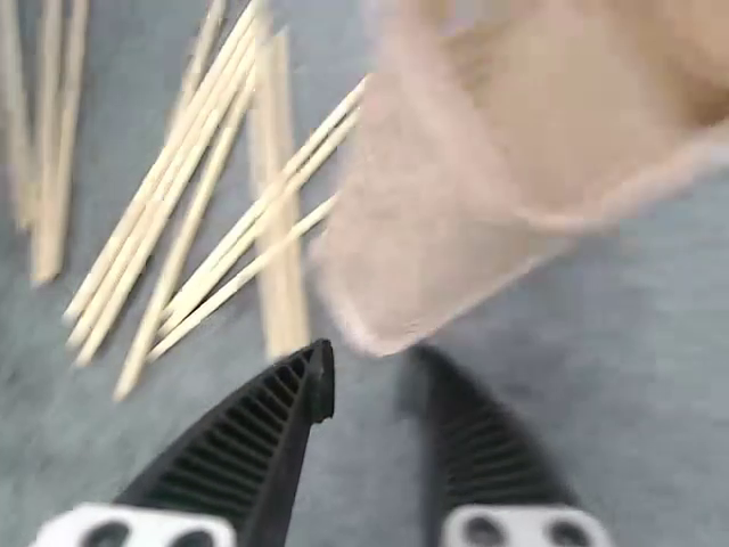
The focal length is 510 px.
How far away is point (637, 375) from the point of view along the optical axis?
27.6 centimetres

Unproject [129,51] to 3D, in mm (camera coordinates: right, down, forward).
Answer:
(-133, -120, 278)

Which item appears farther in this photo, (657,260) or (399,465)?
(657,260)

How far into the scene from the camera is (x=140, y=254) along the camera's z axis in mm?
244

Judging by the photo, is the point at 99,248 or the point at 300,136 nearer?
the point at 99,248

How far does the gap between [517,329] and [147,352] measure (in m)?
0.182

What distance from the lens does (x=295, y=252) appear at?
0.262 metres

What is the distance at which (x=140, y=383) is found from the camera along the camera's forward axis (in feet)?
0.744

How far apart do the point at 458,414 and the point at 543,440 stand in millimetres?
172

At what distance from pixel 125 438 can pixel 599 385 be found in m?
0.229

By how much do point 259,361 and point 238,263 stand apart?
5.0cm

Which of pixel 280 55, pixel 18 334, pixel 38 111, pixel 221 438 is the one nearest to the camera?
pixel 221 438

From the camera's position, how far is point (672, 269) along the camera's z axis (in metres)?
0.306

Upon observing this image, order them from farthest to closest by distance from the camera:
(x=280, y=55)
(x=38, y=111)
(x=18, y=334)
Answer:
(x=280, y=55)
(x=38, y=111)
(x=18, y=334)

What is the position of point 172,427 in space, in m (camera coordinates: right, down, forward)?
(-0.088, 0.066, 0.223)

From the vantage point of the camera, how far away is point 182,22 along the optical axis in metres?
0.291

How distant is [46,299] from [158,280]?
0.155ft

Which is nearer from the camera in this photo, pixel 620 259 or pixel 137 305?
pixel 137 305

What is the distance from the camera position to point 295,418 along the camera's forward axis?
106 millimetres

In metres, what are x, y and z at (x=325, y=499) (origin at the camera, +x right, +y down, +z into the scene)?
(-0.023, 0.099, 0.226)

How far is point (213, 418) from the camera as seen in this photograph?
0.318 feet

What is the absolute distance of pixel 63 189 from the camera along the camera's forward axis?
0.807 ft

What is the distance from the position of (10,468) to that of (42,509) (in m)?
0.021
